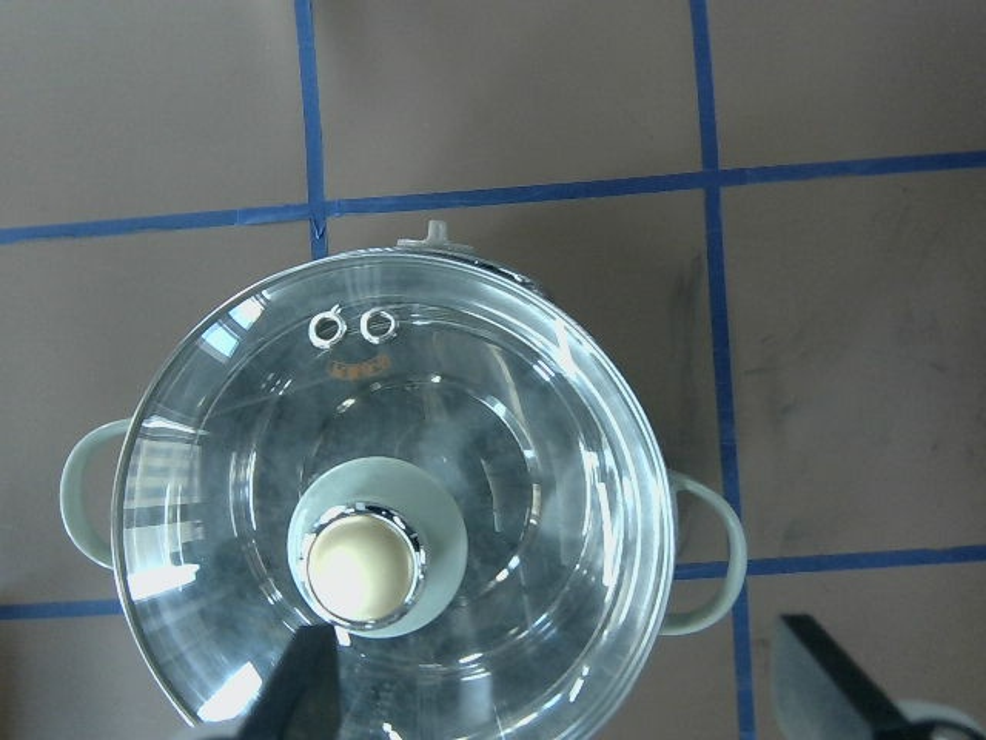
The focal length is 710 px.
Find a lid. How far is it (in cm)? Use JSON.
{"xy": [344, 477], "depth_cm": 27.2}
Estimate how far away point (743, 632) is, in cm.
43.7
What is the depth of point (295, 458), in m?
0.388
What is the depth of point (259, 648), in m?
0.344
